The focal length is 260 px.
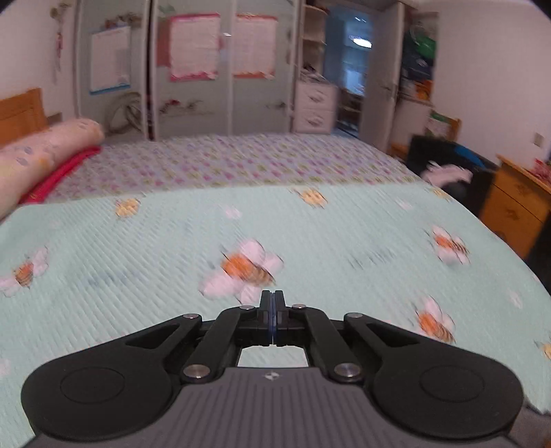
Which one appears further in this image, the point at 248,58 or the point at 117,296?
the point at 248,58

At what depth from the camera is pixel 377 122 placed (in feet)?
8.170

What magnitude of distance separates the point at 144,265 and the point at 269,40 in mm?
2182

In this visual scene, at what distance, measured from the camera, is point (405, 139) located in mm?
2379

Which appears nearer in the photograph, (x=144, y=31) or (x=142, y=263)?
(x=142, y=263)

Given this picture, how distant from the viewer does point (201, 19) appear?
59.90 inches

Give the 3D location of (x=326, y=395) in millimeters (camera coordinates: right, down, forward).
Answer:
(13, 39, 52)

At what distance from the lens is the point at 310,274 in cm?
48.9

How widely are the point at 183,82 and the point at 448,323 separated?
7.687 feet

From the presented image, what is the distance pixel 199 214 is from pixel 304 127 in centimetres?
193.6

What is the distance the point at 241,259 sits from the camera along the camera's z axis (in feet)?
1.678

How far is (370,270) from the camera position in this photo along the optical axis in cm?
50.5

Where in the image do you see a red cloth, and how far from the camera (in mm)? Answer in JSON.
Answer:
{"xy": [62, 175], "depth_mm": 848}

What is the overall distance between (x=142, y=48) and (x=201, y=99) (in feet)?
2.514

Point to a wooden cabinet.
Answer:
(516, 206)

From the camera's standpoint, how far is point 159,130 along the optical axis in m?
2.029

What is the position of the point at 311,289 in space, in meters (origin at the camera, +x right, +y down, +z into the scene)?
(0.073, 0.101, 0.457)

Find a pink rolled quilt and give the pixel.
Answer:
(45,148)

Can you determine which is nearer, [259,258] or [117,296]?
[117,296]

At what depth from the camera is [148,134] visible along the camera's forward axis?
6.604 ft
